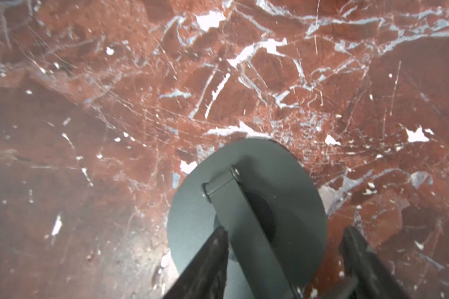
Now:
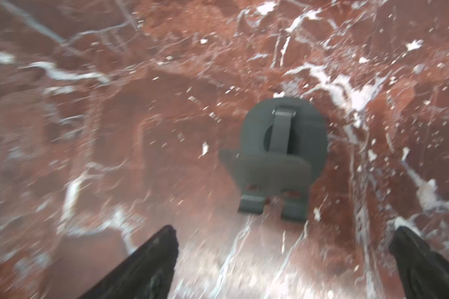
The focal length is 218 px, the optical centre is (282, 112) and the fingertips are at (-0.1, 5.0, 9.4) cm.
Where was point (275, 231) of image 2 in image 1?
out of view
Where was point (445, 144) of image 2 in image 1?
out of view
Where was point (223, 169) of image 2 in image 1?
[70, 270]
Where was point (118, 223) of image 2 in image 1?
out of view
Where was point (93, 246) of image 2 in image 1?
out of view
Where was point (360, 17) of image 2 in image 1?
[344, 67]
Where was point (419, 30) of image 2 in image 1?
[432, 110]
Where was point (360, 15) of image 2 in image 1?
[343, 64]
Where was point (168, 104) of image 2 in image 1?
[32, 138]
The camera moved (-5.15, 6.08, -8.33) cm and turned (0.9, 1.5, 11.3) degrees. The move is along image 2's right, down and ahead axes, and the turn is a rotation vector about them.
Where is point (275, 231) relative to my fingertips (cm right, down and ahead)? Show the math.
Match in image 1: out of view, so can't triangulate
Depth ≈ 18.7 cm
Right of the camera ≈ -0.5 cm
Down from the camera ≈ 9.6 cm
From the fingertips = (right, down, depth) − fingertips = (-0.5, 9.6, 18.7) − (-0.1, 5.0, 9.4) = (-0.4, 4.6, 9.3) cm
Would the fingertips close on that exact spot? no
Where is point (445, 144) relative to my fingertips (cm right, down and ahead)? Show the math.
Match in image 1: out of view, so can't triangulate
Depth ≈ 18.9 cm
Right of the camera ≈ 14.3 cm
Down from the camera ≈ 2.6 cm
From the fingertips = (right, down, depth) − fingertips = (14.3, 2.6, 18.9) − (-0.1, 5.0, 9.4) = (14.4, -2.4, 9.5) cm
Would the fingertips close on that exact spot? no
